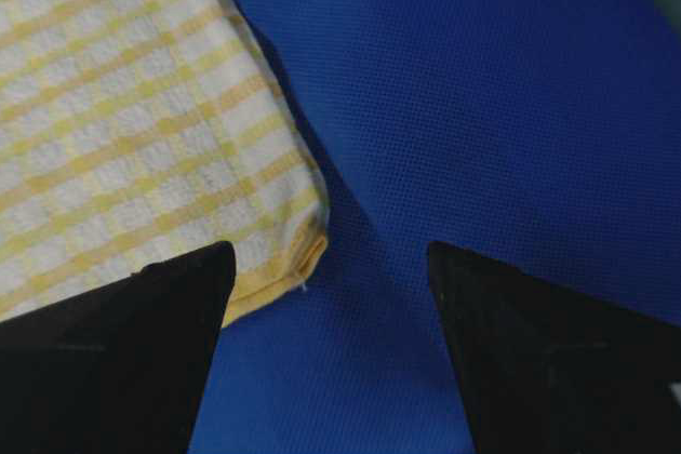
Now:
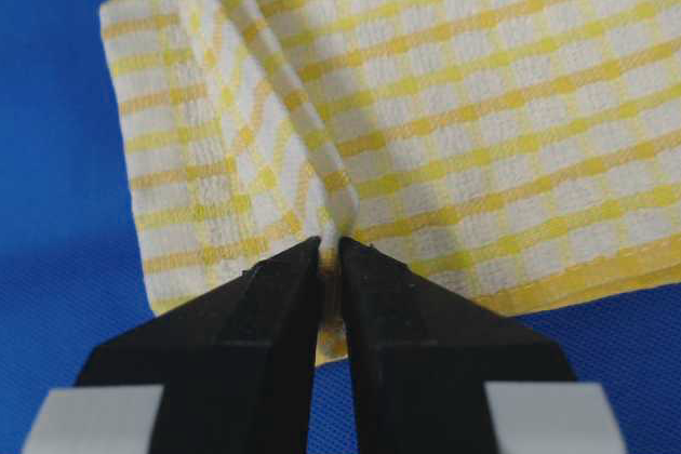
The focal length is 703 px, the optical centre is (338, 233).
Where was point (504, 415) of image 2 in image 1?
moved
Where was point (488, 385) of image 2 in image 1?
on the gripper
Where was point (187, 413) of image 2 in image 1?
on the gripper
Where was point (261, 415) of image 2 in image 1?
on the gripper
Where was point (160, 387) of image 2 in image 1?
on the gripper
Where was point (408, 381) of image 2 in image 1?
on the gripper
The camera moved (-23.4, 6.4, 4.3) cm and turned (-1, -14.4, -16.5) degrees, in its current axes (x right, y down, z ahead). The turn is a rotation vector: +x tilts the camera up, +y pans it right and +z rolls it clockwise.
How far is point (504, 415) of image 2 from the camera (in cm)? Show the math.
Match in image 1: it moved, so can't triangulate
Depth by eye ≈ 7.7 cm
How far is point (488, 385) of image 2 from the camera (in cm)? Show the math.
Match in image 1: it moves with the camera, so can't triangulate
Depth by eye ≈ 7.9 cm
